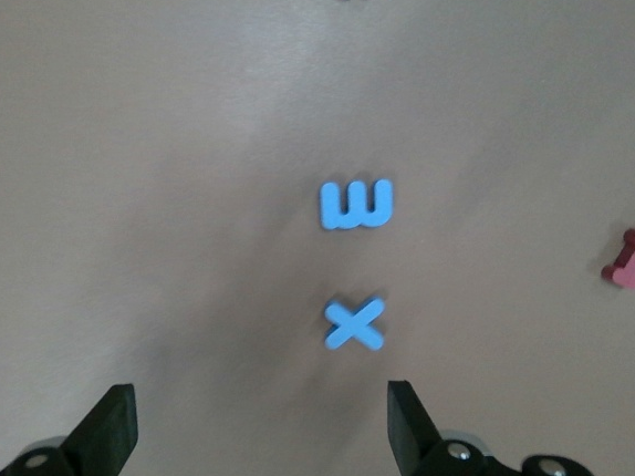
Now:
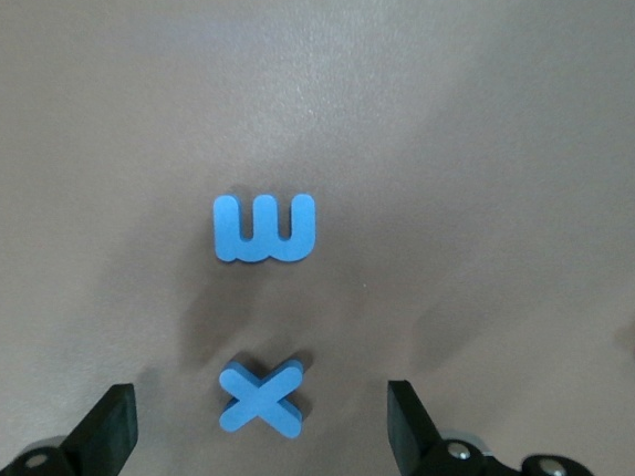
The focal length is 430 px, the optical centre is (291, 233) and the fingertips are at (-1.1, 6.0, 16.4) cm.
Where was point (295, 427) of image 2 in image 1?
[379, 342]
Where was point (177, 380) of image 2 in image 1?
[294, 314]
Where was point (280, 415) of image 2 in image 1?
[368, 334]
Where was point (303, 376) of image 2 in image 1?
[384, 306]
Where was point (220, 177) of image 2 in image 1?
[322, 169]
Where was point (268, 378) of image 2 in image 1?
[359, 308]
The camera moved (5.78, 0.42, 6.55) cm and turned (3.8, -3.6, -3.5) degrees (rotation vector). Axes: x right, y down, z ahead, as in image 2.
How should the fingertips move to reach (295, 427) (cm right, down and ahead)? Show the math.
In image 1: (379, 342)
Lens distortion: small
Without the rotation = (379, 342) rotated by (-3.8, 3.6, 3.5) degrees = (402, 381)
Parallax in x = 402 - 295 = 107 px
Pixels from centre = 402 - 291 = 111 px
Depth = (focal length * move right - pixels from centre * move ahead) / parallax = (430 * 5.78 - 111 * 6.55) / 107 = (2485.4 - 727.05) / 107 = 1758.35 / 107 = 16.4 cm
Right of the camera = (x - centre x) * depth / focal length = (295 - 291) * 16.4 / 430 = 0.2 cm
Down from the camera = (y - centre y) * depth / focal length = (427 - 233) * 16.4 / 430 = 7.4 cm
From the fingertips = (right, down, depth) - fingertips = (0.2, 7.4, 16.4) - (-1.1, 6.0, 16.4) = (1.3, 1.4, 0.0) cm
Between the fingers? maybe
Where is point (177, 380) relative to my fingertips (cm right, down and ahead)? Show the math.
In image 1: (294, 314)
Lens distortion: small
Without the rotation = (294, 314) rotated by (-3.8, 3.6, 3.5) degrees = (315, 345)
Parallax in x = 315 - 177 = 138 px
Pixels from centre = 315 - 291 = 24 px
Depth = (focal length * move right - pixels from centre * move ahead) / parallax = (430 * 5.78 - 24 * 6.55) / 138 = (2485.4 - 157.2) / 138 = 2328.2 / 138 = 16.9 cm
Right of the camera = (x - centre x) * depth / focal length = (177 - 291) * 16.9 / 430 = -4.5 cm
Down from the camera = (y - centre y) * depth / focal length = (380 - 233) * 16.9 / 430 = 5.8 cm
From the fingertips = (right, down, depth) - fingertips = (-4.5, 5.8, 16.9) - (-1.1, 6.0, 16.4) = (-3.4, -0.2, 0.5) cm
Between the fingers? maybe
